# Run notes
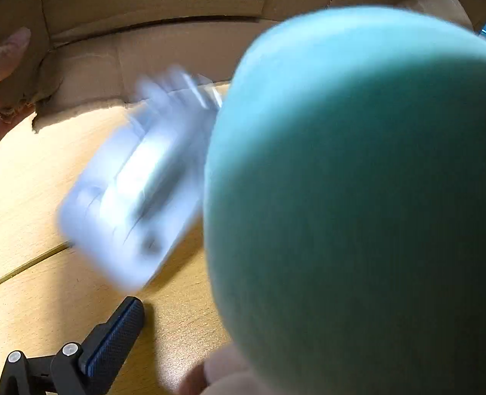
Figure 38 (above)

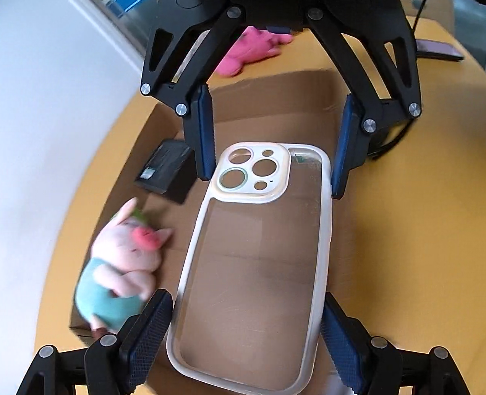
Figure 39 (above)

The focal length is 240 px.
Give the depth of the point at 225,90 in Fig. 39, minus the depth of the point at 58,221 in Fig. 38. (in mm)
232 mm
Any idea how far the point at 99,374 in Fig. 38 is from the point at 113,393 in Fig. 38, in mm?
Approximately 40 mm
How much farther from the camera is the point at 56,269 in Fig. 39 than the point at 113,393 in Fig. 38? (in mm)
445 mm
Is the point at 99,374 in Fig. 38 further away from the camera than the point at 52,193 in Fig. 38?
No
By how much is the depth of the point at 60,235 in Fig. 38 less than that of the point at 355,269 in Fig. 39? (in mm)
109 mm
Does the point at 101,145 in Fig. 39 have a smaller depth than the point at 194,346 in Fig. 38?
No
